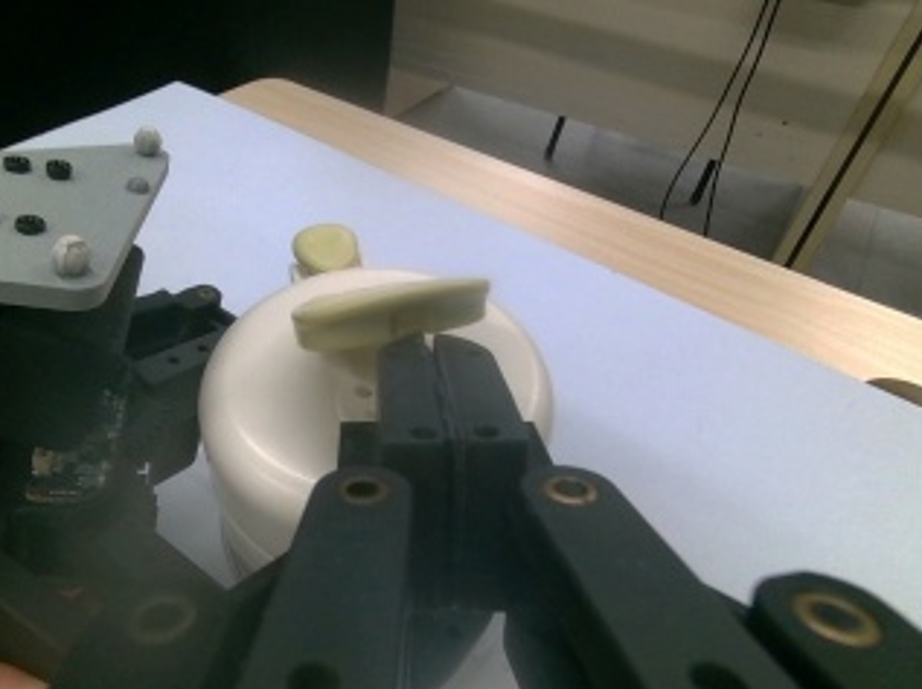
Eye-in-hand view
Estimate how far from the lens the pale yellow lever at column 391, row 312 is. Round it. 10 cm
